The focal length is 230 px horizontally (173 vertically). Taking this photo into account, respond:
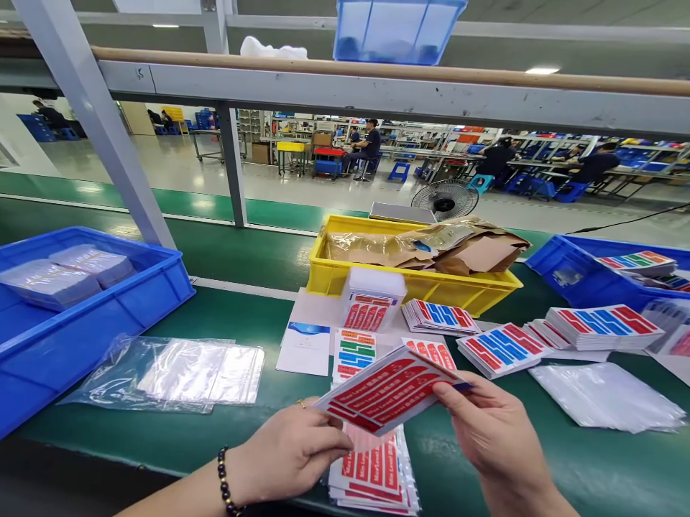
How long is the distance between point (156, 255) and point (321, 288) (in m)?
0.414

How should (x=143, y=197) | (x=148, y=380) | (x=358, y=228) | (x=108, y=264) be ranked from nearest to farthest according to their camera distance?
(x=148, y=380) → (x=143, y=197) → (x=108, y=264) → (x=358, y=228)

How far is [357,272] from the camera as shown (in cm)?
51.3

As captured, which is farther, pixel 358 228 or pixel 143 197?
pixel 358 228

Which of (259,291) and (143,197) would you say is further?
(259,291)

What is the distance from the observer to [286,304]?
0.591 metres

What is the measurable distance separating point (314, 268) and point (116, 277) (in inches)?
19.50

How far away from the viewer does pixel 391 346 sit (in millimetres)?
517

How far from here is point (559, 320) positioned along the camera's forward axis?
0.609 metres

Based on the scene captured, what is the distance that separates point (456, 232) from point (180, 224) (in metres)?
1.168

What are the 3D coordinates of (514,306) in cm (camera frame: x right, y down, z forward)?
(69.4, 26.9, 109.5)

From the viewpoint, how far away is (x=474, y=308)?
662mm

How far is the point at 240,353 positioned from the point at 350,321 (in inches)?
9.69

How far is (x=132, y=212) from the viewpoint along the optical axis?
0.386 metres

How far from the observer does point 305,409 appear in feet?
0.834

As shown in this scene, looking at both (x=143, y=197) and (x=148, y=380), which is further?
(x=143, y=197)

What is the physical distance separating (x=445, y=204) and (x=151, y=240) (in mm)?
1420

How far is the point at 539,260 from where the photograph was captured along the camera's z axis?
3.249ft

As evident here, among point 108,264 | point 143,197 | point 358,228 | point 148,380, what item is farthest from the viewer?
point 358,228

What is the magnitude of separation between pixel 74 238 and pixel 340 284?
0.682 meters

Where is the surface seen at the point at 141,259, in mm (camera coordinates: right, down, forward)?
(-490, 4, 473)

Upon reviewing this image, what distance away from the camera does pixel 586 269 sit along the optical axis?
0.829 metres

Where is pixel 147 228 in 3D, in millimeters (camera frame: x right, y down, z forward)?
(-420, -85, 420)
